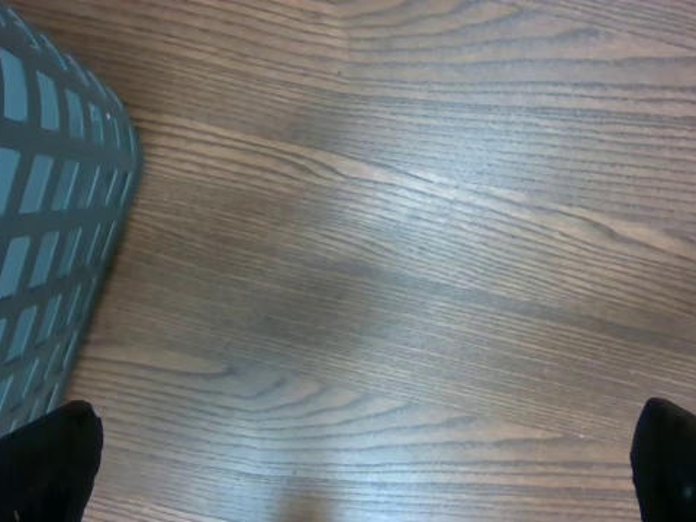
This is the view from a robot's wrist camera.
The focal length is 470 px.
Q1. Find the distance between the spot at pixel 277,341 and the camera. Answer in inches. A rough figure will do. Leave out the unit.
A1. 13

Q2. How far apart, point to point, are the spot at pixel 528,384 and the spot at pixel 585,126? Answer in inches. A rough figure will do. Leave out the unit.
A2. 7

Q3. Give the depth of the spot at pixel 585,126 relative to the camera. Answer in inches. A rough figure will do. Leave out the unit.
A3. 13

Q4. Distance of the spot at pixel 315,202 from the lens? Answer in inches. A rough figure will do. Leave out the unit.
A4. 13

Q5. What's the as-the-crow-flies distance from the spot at pixel 277,341 to the spot at pixel 487,93? Answer in inches. A rough figure will do. Leave out the unit.
A5. 9

Q6. Quick one: depth of the spot at pixel 487,93? Answer in inches. A rough figure will do. Leave out the unit.
A6. 13

Q7. What distance is the spot at pixel 242,303 from the camera at? Answer in inches. A rough figure will do. Leave out the unit.
A7. 13

